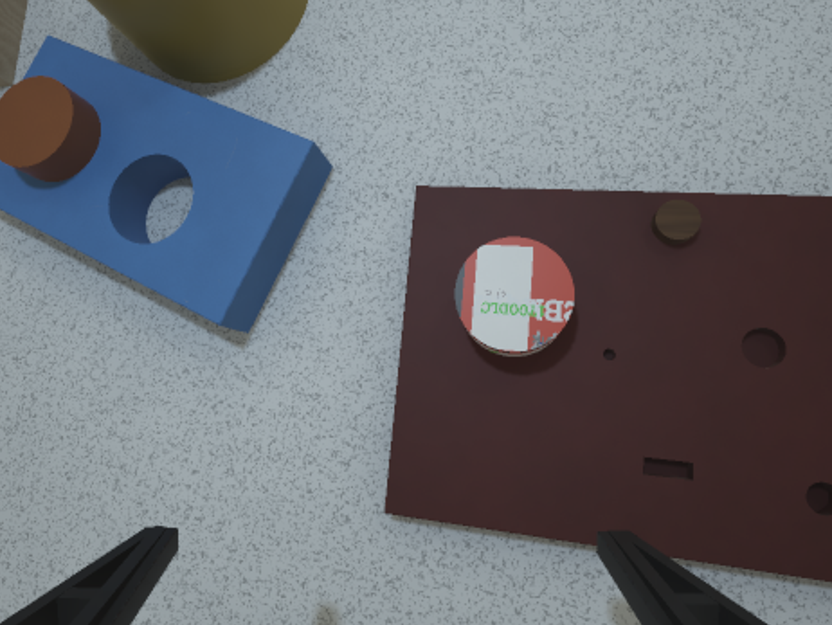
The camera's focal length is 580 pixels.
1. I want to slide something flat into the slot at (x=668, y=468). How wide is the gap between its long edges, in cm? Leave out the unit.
0.6
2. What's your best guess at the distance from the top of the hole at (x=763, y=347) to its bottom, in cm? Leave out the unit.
0.6
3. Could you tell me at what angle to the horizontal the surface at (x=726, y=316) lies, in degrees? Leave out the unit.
0
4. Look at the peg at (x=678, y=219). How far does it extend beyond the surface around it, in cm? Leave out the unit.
0.7
